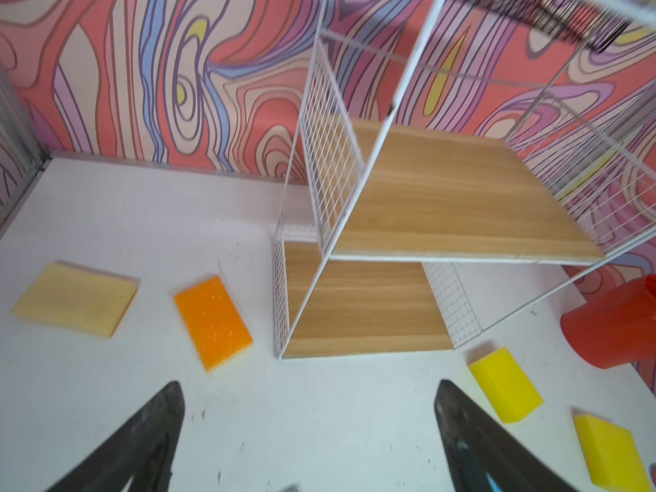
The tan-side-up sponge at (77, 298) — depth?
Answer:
0.34 metres
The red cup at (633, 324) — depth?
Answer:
0.50 metres
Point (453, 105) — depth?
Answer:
0.59 metres
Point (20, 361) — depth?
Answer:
0.30 metres
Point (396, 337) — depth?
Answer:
0.45 metres
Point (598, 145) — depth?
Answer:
0.69 metres
